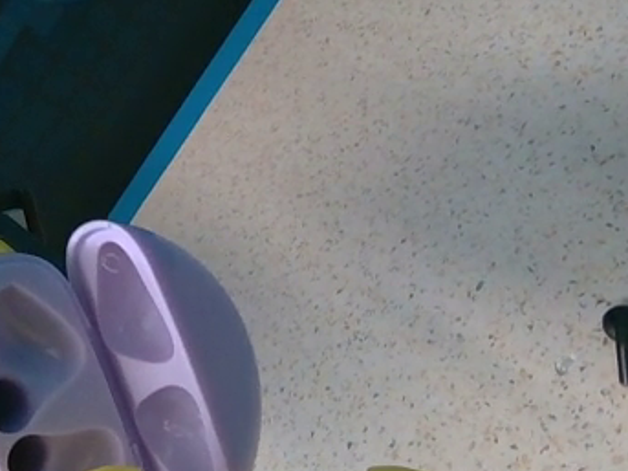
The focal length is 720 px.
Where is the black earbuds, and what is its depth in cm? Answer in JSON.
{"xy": [623, 330], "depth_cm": 28.7}
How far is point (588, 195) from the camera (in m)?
0.340
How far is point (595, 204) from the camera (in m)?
0.334
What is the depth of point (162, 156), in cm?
73.9
